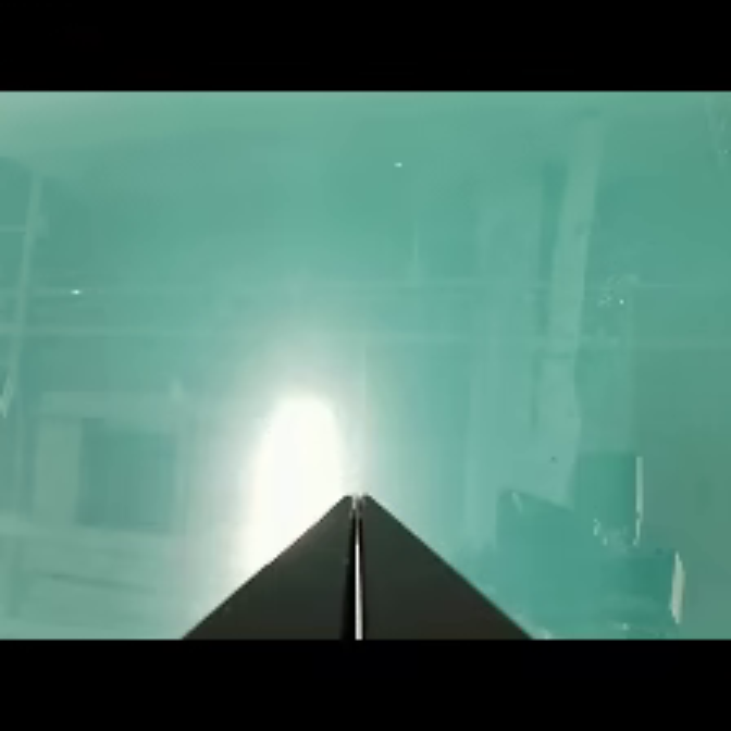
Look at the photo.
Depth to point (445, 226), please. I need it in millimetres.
295 mm
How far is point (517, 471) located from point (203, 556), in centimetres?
13 cm
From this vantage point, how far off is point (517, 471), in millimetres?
277 mm
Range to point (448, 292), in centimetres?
29 cm
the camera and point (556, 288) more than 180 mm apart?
Yes
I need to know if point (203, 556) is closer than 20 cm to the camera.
No
